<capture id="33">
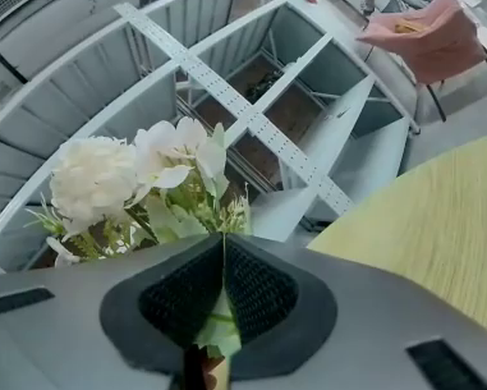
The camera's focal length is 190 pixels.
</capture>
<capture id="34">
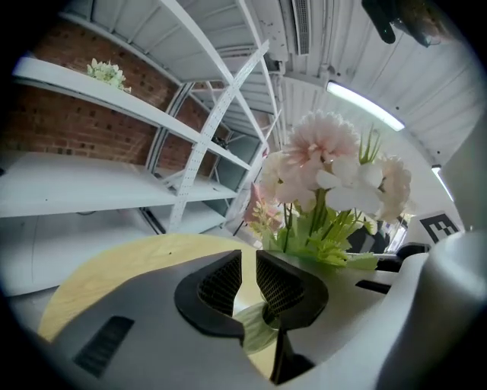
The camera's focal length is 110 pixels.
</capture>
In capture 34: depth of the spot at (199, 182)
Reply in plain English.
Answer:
That's 1.232 m.
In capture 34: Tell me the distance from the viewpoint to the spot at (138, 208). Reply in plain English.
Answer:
That's 0.923 m.
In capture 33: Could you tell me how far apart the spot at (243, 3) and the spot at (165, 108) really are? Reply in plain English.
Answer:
They're about 1.821 m apart.
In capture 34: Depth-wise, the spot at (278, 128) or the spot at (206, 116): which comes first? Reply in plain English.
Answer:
The closer one is the spot at (206, 116).
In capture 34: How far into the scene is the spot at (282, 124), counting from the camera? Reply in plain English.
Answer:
Depth: 2.597 m.
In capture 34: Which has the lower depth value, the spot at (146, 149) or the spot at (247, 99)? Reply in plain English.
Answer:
I'd say the spot at (146, 149).
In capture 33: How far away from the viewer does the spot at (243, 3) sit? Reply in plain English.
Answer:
I'd estimate 1.512 m.
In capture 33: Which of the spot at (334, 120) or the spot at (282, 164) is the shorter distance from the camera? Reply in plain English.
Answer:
Going with the spot at (282, 164).
